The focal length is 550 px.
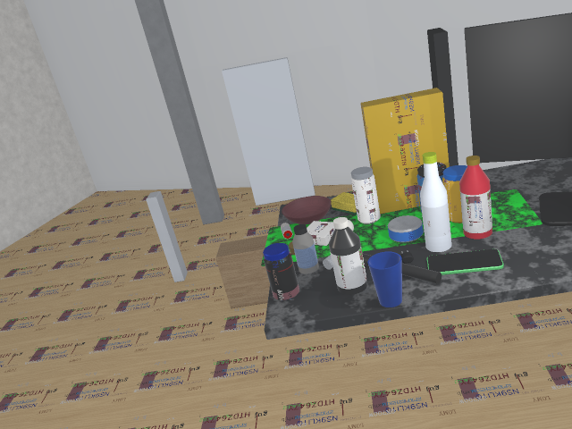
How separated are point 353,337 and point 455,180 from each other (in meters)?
1.35

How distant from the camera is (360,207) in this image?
4.730ft

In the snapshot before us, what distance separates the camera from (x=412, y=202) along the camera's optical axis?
148.5 cm

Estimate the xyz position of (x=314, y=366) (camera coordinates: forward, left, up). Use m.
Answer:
(2.370, -0.123, -0.656)

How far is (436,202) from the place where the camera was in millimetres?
1204

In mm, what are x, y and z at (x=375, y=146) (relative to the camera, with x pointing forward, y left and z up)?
(1419, -234, 178)

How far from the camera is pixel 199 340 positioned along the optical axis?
2735mm

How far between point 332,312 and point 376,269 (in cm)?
14.2

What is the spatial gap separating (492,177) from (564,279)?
55.4 centimetres

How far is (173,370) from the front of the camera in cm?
256.4

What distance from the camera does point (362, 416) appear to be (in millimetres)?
2060

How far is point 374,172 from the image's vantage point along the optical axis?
1.45m

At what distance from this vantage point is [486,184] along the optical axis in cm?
121.9

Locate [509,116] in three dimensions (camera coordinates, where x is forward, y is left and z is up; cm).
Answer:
(125.1, -52.1, 22.8)

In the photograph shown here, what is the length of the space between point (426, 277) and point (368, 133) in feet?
1.43

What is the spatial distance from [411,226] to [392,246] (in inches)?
2.60

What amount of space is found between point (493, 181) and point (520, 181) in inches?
2.85

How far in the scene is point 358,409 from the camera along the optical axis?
2092 mm
